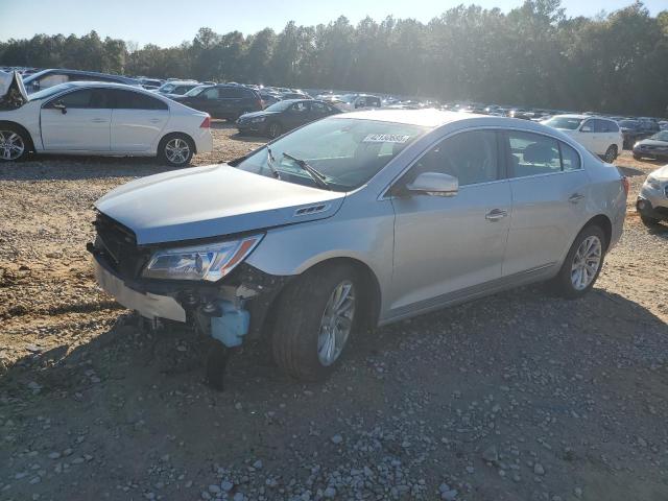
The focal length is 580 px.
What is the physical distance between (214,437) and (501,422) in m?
1.66

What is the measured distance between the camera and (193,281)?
10.2ft

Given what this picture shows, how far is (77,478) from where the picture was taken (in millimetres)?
2646

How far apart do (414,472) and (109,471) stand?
4.85 feet

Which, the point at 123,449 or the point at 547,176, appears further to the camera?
the point at 547,176

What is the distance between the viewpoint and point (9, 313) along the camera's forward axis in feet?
13.4

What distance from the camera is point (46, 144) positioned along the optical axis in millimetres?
10406

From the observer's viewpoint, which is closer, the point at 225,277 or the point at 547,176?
the point at 225,277

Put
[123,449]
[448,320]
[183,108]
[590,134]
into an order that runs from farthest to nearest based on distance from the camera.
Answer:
[590,134] > [183,108] > [448,320] > [123,449]

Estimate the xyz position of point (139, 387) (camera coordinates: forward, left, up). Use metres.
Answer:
(3.35, 1.13, -0.80)

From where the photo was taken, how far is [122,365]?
355cm

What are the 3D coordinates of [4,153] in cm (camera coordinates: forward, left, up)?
(1003, 573, 168)

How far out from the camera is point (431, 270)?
397cm

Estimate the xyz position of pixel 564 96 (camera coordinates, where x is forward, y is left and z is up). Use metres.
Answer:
(75.75, -30.22, 20.21)

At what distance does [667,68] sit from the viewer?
67.4m

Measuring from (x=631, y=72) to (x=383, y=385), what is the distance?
78.2m

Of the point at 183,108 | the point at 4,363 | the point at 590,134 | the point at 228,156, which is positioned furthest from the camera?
the point at 590,134

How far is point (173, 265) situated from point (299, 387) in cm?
107

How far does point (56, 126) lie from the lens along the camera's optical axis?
1034cm

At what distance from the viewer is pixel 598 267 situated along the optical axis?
18.5 feet

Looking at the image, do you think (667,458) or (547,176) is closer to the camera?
(667,458)

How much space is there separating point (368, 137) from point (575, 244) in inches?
91.8

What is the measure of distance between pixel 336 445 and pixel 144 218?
1.64m
